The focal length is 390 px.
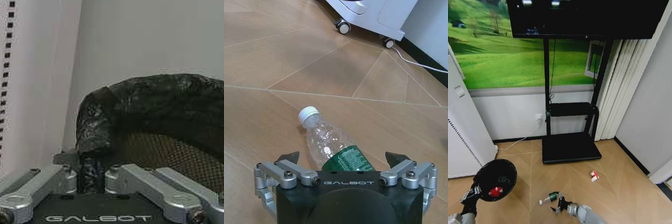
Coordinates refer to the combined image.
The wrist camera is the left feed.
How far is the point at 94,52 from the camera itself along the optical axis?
37.91 inches

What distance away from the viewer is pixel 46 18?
1.753 ft

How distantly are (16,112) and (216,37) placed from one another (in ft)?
1.788

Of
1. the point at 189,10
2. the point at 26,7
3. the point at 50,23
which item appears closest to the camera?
the point at 26,7

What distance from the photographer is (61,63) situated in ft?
2.221

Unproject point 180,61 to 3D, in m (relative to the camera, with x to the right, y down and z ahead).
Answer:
(0.161, -0.121, 0.931)

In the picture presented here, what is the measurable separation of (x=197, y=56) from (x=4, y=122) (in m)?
0.539

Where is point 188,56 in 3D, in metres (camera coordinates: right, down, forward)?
(0.178, -0.132, 0.924)

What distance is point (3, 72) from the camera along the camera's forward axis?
50.5 centimetres

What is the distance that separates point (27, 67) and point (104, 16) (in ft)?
1.479

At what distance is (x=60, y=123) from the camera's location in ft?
2.503

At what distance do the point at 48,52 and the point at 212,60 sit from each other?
0.472 metres

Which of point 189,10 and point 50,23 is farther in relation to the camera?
point 189,10

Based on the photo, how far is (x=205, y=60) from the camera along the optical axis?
91.9 centimetres

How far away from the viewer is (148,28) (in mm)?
919

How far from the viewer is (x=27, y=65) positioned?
1.713 ft

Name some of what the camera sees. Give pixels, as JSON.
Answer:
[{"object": "bin", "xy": [193, 94]}]
